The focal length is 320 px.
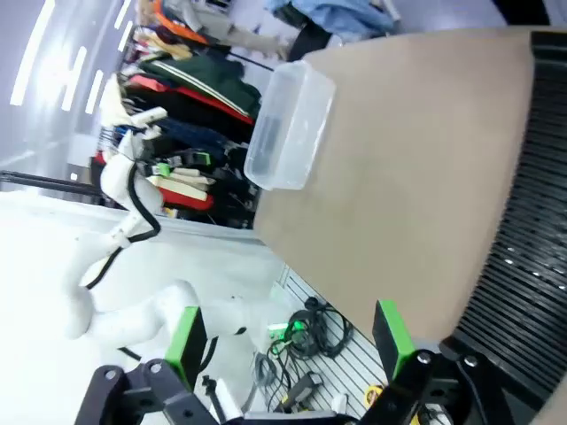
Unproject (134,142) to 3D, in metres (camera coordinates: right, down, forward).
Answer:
(-0.333, -0.172, 0.642)

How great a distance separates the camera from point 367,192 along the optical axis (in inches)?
24.36

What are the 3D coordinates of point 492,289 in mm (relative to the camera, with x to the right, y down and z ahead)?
(271, 92, 348)

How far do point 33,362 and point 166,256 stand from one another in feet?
4.29

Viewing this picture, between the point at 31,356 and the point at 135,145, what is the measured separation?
199.0 cm

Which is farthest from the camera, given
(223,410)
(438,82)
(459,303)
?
(223,410)

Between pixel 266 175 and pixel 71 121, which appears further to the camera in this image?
pixel 71 121

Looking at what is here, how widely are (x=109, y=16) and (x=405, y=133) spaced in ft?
21.02

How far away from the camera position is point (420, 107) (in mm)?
524

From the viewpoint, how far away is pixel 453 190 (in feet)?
1.47

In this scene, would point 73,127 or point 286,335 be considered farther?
point 73,127

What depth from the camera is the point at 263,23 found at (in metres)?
3.79

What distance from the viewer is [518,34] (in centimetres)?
34.4

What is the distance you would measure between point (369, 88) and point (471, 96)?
26.7cm

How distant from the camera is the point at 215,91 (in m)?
1.67

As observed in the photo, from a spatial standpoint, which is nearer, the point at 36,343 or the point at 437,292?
the point at 437,292

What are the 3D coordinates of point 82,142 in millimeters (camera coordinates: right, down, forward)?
(-3313, -1262, 4422)

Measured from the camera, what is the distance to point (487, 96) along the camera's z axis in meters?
0.40

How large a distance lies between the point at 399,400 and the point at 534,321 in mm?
348

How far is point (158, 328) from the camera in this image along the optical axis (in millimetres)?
807

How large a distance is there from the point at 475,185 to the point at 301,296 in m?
0.67

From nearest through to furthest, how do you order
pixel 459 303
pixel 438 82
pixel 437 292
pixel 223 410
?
pixel 459 303, pixel 437 292, pixel 438 82, pixel 223 410

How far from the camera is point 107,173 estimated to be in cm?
70.1
